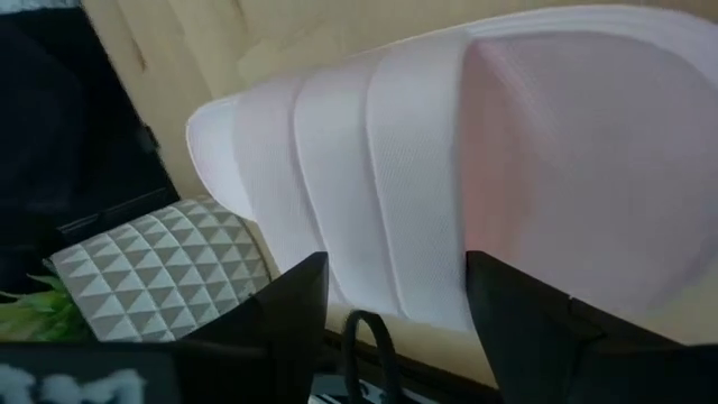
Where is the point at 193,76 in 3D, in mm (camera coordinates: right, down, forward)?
(-123, -94, 267)

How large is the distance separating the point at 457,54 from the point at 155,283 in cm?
26.3

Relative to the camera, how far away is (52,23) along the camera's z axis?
56.8 centimetres

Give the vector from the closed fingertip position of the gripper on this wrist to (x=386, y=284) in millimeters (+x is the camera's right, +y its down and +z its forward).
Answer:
(-1, 10, 18)

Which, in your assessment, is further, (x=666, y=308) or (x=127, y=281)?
(x=127, y=281)

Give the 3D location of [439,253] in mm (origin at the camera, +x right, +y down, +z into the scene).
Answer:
(24, 15, 110)

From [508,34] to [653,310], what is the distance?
0.101 metres

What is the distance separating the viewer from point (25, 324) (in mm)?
260

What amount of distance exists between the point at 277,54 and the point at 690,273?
0.635 feet

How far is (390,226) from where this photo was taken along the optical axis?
4.52 inches

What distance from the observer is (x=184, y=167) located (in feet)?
1.180

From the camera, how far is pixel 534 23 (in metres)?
0.098

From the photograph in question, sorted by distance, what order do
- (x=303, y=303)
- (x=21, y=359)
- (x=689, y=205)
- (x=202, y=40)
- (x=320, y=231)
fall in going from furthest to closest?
(x=202, y=40) → (x=320, y=231) → (x=689, y=205) → (x=303, y=303) → (x=21, y=359)

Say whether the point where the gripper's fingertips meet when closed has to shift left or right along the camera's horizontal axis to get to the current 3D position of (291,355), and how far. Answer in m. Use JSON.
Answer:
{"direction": "left", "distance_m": 0.024}

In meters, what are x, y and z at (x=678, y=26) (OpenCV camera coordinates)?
(0.075, -0.042, 0.085)

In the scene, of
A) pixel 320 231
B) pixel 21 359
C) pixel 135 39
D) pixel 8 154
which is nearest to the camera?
pixel 21 359

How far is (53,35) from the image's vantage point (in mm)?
564

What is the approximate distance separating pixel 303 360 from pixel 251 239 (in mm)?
250

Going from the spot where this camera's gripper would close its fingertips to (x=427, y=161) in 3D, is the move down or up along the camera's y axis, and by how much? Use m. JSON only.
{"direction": "up", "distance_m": 0.030}

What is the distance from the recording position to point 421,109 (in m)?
0.097

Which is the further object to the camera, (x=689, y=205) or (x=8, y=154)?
(x=8, y=154)

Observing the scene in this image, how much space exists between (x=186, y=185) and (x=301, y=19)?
27.0cm

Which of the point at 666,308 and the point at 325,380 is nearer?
the point at 666,308

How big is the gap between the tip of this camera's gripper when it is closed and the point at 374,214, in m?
0.018

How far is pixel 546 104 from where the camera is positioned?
0.107 meters

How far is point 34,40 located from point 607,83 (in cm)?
74.8

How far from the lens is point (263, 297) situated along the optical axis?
0.243 feet
